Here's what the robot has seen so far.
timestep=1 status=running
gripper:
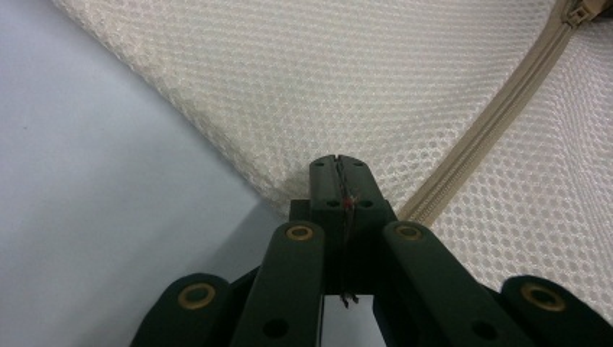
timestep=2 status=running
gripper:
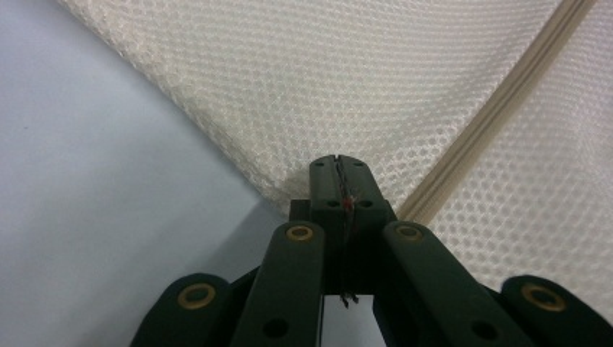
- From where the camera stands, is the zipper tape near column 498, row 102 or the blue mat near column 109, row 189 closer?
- The blue mat.
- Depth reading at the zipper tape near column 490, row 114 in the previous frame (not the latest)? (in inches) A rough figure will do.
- Around 5 inches.
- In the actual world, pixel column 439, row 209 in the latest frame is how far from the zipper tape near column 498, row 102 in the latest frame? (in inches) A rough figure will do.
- Around 2 inches.
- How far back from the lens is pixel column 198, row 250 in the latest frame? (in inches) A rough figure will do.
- Around 4 inches.
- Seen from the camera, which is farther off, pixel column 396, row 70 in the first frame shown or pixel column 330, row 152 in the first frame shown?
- Pixel column 396, row 70 in the first frame shown.
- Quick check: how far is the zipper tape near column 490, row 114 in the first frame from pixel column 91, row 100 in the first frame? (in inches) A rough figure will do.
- Around 6 inches.
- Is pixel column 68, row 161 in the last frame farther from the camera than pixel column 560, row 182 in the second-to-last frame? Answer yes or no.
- No.
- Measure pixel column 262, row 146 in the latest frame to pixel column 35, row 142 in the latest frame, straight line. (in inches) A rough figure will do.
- Around 3 inches.
